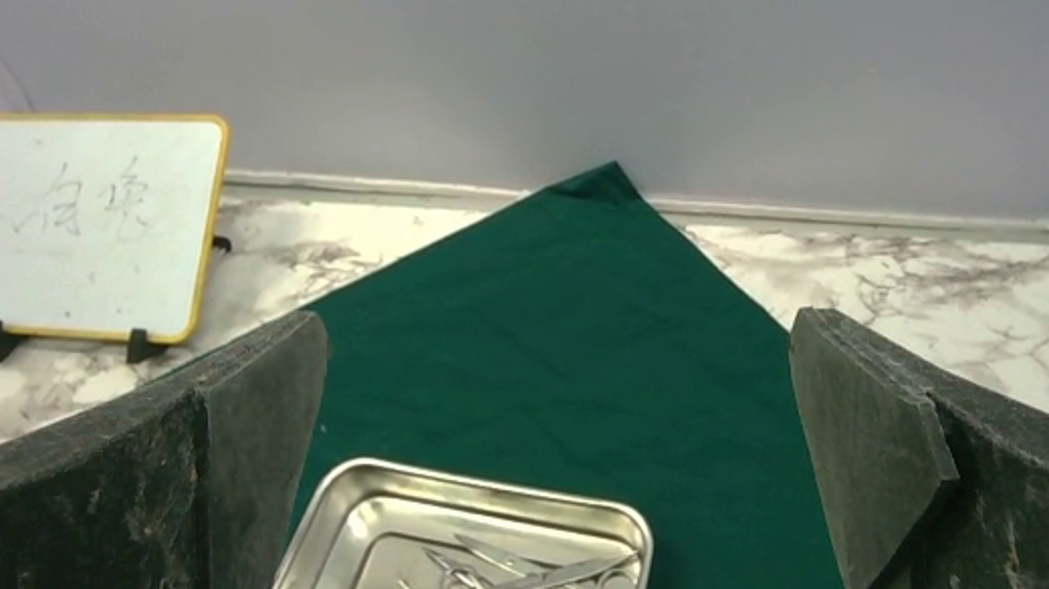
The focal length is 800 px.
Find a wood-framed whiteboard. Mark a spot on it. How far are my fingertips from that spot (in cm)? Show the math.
Where the fingertips would meet: pixel (556, 325), depth ≈ 14.9 cm
Wood-framed whiteboard: pixel (79, 214), depth ≈ 73.6 cm
Ahead = object depth - fingertip depth = 73.6 - 14.9 = 58.7 cm
Right of the fingertips ≈ -47.3 cm
Down from the fingertips ≈ -3.0 cm
Total distance = √(ahead² + right² + down²) = √(58.7² + (-47.3)² + (-3.0)²) = 75.4 cm
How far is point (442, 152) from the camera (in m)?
0.831
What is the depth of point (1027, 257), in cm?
71.3
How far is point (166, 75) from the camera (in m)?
0.826
